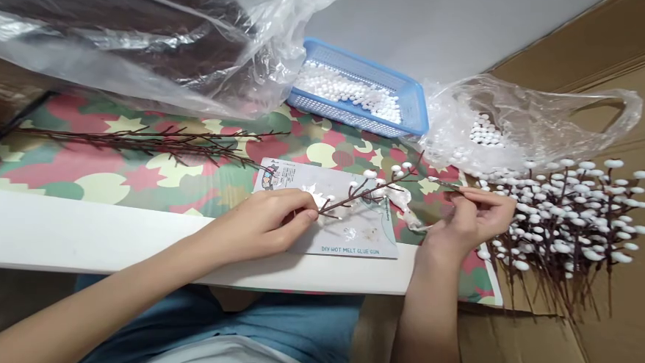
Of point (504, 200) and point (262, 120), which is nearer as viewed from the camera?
point (504, 200)

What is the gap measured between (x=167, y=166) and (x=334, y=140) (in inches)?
9.33

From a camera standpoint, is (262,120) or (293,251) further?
(262,120)

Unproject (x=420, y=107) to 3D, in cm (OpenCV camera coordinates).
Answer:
(18.6, -18.9, 41.8)

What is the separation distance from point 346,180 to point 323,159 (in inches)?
2.13

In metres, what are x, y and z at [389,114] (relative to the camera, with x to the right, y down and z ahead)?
(0.131, -0.176, 0.434)

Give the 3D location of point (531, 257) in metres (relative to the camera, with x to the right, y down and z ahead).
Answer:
(0.341, 0.161, 0.420)

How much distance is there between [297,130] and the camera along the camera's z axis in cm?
34.8

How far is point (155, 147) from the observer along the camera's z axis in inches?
9.74

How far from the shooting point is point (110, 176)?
23.2 cm

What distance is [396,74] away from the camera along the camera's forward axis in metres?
0.427

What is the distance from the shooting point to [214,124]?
0.965 ft

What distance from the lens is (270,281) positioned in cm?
26.6

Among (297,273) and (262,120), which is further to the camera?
(262,120)

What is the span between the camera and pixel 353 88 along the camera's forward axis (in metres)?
0.417

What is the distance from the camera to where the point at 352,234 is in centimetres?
31.2

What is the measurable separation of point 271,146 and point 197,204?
133mm

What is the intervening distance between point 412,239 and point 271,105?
30.9cm

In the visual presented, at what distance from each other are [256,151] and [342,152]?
13.9cm

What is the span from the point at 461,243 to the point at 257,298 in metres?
0.390

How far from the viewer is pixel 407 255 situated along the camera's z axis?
343 mm
